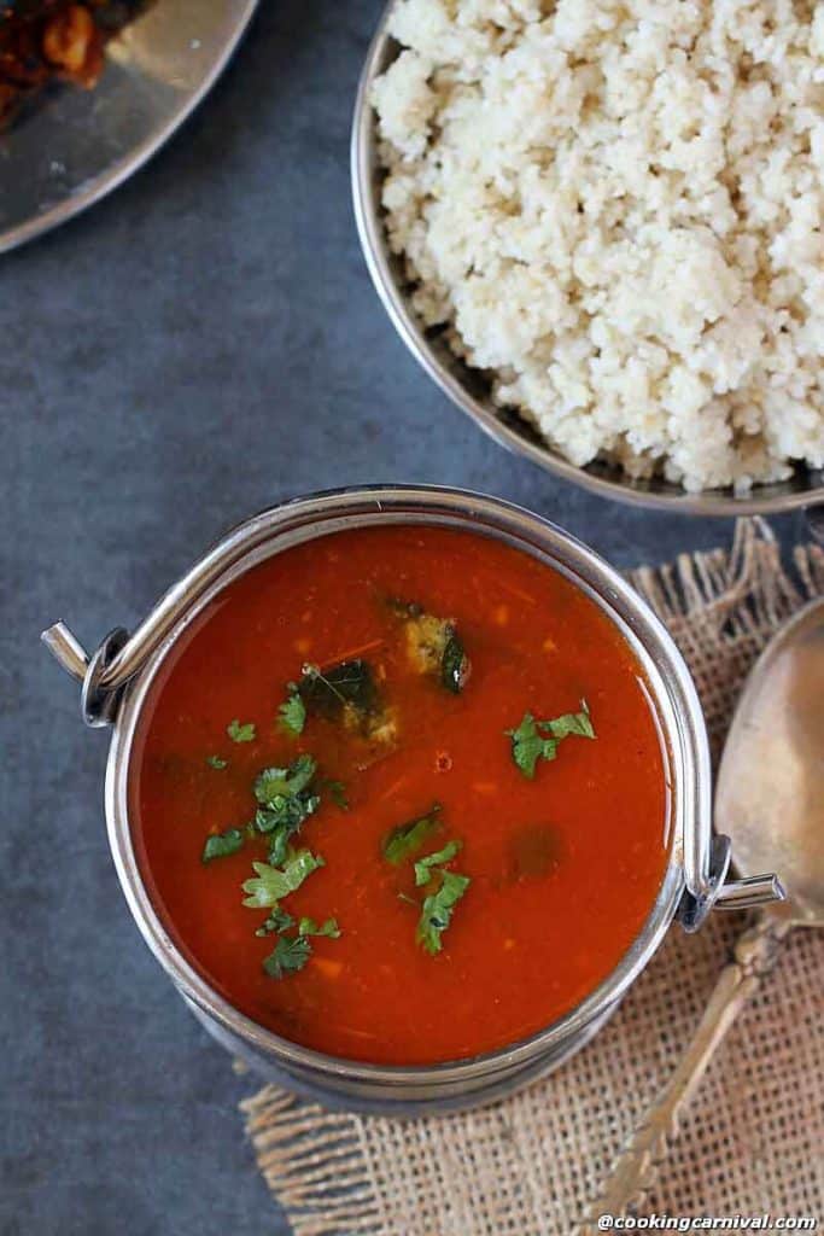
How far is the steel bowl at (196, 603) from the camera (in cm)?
50.2
